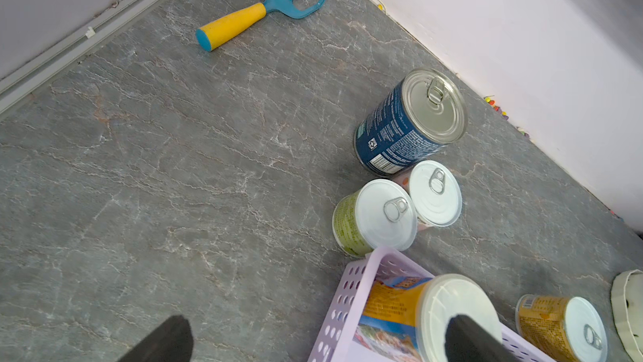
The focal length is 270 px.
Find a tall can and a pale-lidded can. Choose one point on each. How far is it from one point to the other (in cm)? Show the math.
Tall can: pixel (418, 121), depth ≈ 27.2 cm
Pale-lidded can: pixel (375, 216), depth ≈ 27.9 cm
Offset in the image plane ≈ 9.9 cm
Depth offset = 27.9 − 27.2 = 0.7 cm
Distance = √(offset in the image plane² + depth offset²) = √(9.9² + 0.7²) = 9.9 cm
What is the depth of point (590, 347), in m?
0.329
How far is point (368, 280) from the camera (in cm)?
23.4
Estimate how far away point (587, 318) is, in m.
0.341
